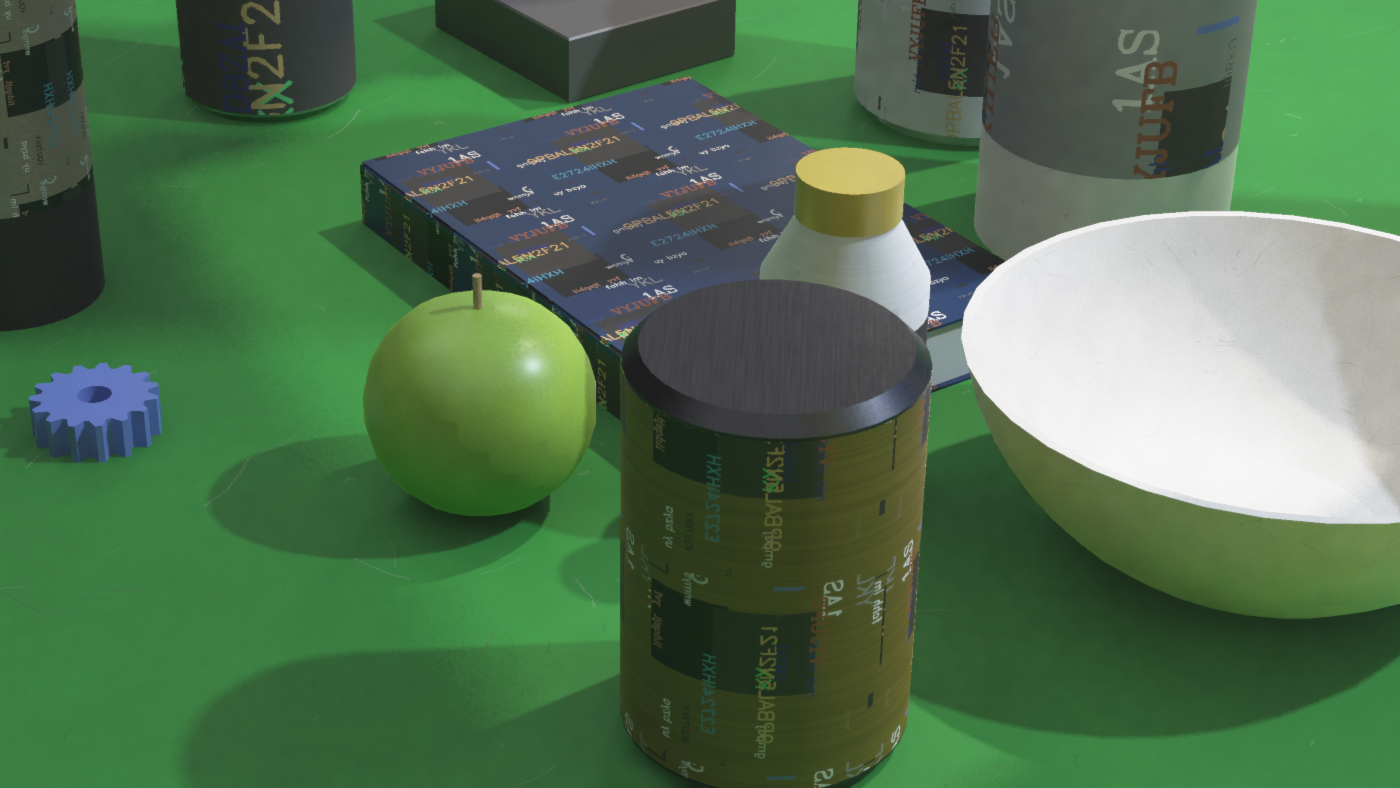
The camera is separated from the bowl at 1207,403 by 80 cm.
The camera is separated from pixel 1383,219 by 94 cm.
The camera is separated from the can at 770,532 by 61 cm.
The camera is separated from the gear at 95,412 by 78 cm.
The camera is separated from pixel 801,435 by 60 cm.
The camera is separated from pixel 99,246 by 87 cm.
